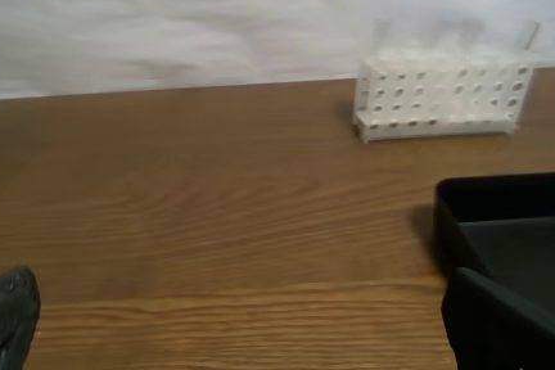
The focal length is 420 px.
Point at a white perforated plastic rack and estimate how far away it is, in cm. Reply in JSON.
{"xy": [431, 93], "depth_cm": 44.8}
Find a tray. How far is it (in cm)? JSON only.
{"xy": [553, 230], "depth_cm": 33.9}
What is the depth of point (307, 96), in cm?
57.7
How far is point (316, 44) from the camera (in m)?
0.60
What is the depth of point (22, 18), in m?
0.55
